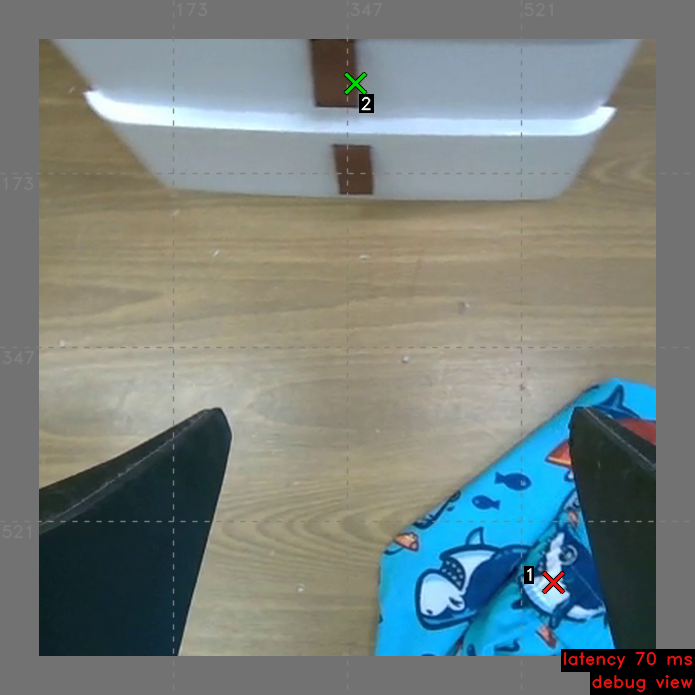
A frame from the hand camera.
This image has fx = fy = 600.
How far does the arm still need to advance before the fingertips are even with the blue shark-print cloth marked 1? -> approximately 1.7 centimetres
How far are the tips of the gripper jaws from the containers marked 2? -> approximately 17.0 centimetres
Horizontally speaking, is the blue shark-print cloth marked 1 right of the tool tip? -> yep
